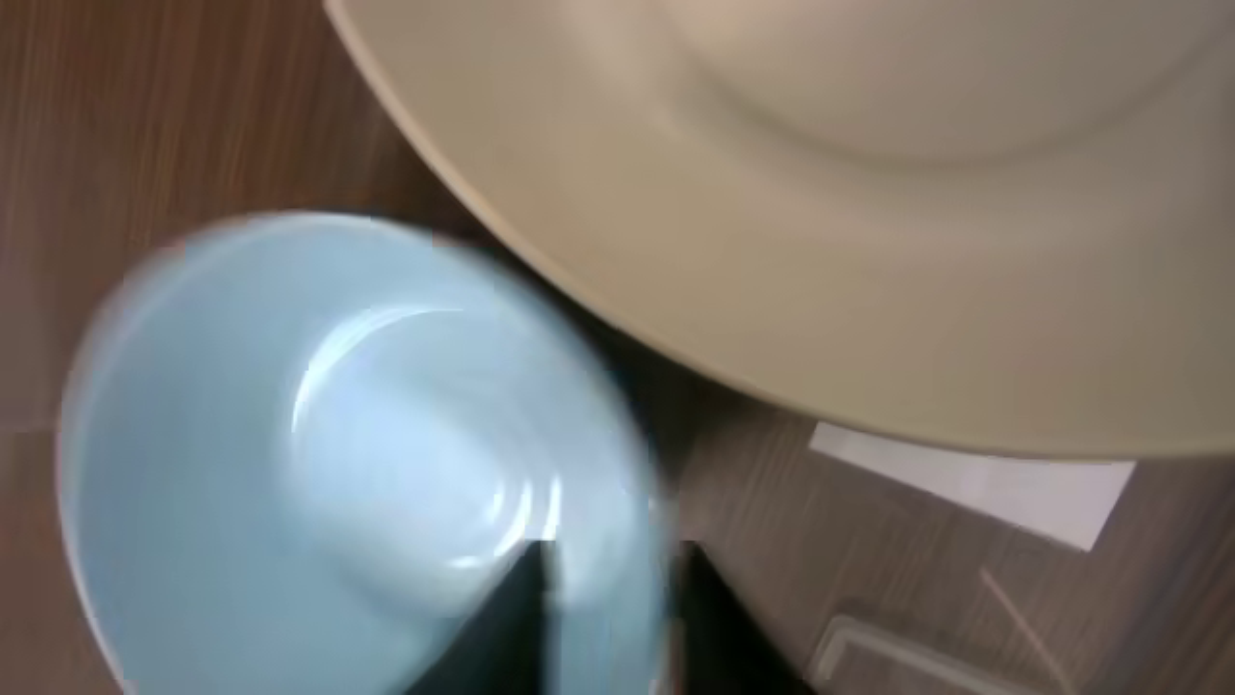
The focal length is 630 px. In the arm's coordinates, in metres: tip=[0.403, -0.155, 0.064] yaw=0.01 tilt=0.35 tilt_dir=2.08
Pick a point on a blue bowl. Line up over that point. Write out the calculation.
Blue bowl: pixel (350, 464)
Where the gripper would land: (661, 437)
Error right in the image ~ -0.071 m
Error up in the image ~ -0.001 m
Image right, in the arm's axes = (cos(yaw), sin(yaw)) = (cos(0.01), sin(0.01)) = (1.000, 0.010)
Image up, in the arm's axes = (-sin(yaw), cos(yaw)) = (-0.010, 1.000)
Move = error right * image right + error up * image up = -0.071 * (1.000, 0.010) + (-0.001) * (-0.010, 1.000) = (-0.071, -0.002) m
Goal = tip + move = (0.403, -0.155) + (-0.071, -0.002) = (0.332, -0.157) m
Length of the move = sqrt((-0.071)**2 + (-0.002)**2) = 0.071 m
Lined up to begin with (within 0.02 m)? 0.071 >= 0.02, so no
